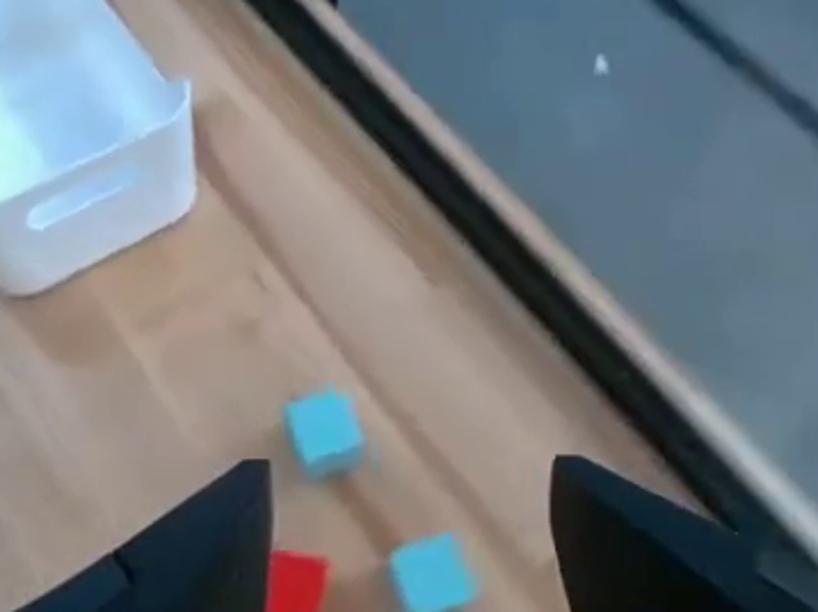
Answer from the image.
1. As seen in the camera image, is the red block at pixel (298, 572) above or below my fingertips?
Below
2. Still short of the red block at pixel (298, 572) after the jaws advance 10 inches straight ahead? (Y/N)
N
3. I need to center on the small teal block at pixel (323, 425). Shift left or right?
Left
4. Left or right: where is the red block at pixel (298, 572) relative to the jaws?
Left
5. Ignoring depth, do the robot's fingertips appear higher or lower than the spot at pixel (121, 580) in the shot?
Higher
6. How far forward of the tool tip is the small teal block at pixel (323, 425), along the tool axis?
Roughly 8.3 inches
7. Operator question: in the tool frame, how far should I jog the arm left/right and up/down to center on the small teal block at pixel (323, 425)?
0.9 inches left, 3.6 inches down
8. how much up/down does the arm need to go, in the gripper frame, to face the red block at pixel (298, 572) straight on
5.4 inches down
